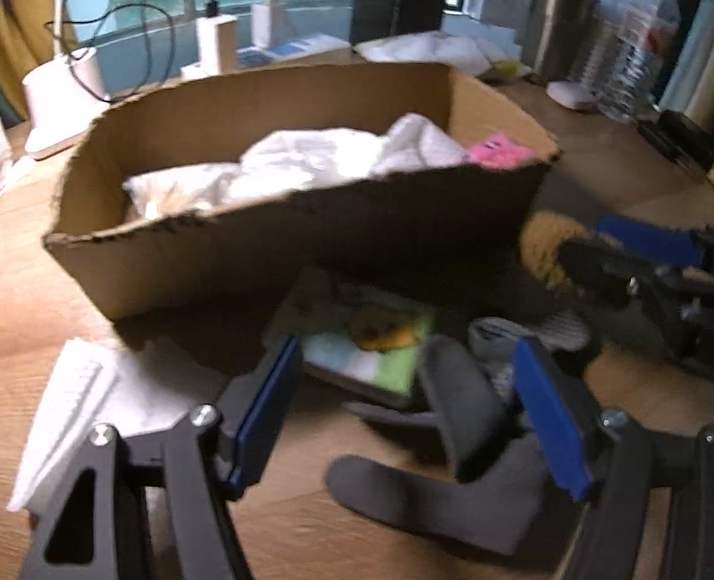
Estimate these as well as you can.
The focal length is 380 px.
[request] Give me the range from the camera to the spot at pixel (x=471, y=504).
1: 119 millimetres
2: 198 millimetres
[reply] 1: 119 millimetres
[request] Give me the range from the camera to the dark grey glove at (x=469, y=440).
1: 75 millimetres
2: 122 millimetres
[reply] 2: 122 millimetres
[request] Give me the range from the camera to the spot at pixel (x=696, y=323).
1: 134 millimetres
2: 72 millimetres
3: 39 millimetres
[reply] 2: 72 millimetres
